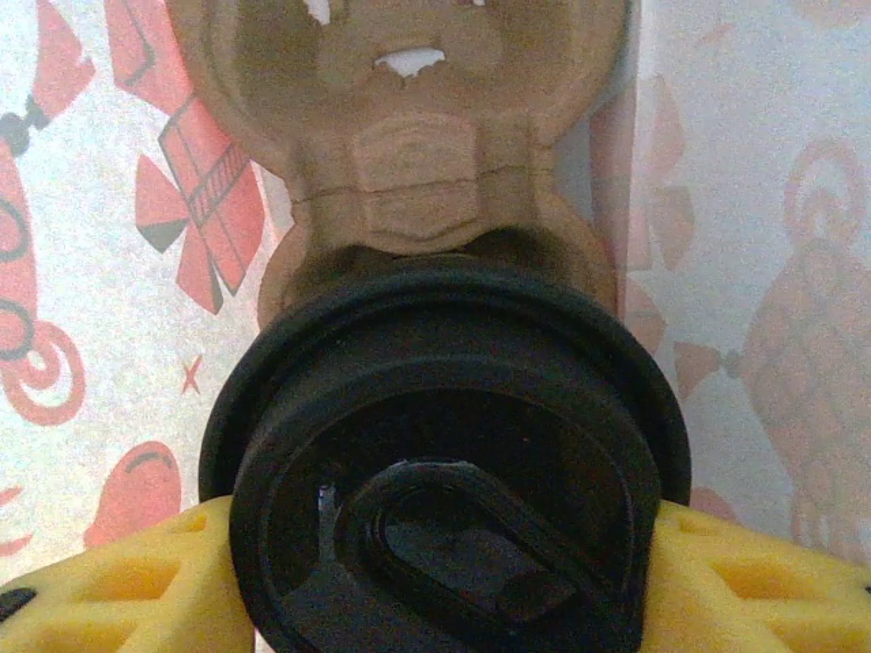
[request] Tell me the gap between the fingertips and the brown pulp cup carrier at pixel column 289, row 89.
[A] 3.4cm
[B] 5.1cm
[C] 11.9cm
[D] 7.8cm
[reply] C
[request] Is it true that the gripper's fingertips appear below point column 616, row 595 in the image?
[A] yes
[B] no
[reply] B
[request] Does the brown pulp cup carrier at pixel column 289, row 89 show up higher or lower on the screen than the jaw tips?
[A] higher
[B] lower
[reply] A
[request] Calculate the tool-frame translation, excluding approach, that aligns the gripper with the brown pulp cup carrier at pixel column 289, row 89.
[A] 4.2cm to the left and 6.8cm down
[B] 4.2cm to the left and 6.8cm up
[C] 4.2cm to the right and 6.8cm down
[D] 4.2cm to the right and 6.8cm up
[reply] B
